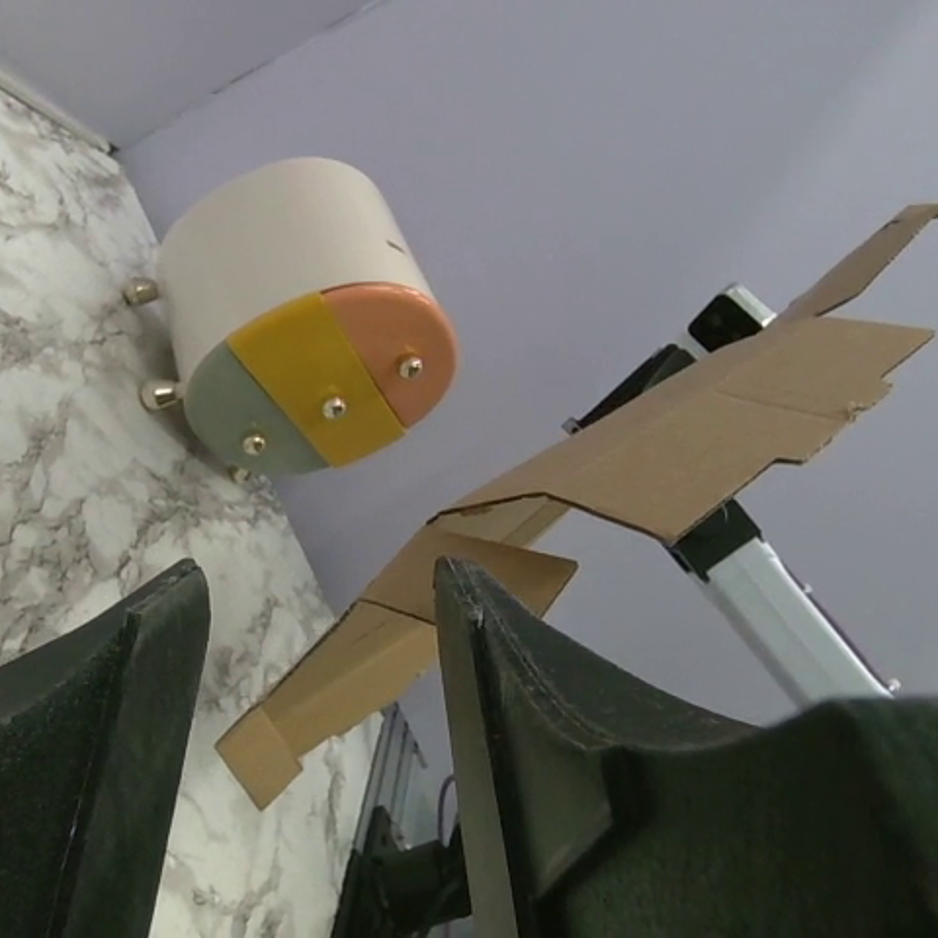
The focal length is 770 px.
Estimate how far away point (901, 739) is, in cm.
3.2
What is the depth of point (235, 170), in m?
0.891
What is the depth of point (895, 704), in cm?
3.4
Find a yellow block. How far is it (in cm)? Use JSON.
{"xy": [296, 350], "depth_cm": 60.1}
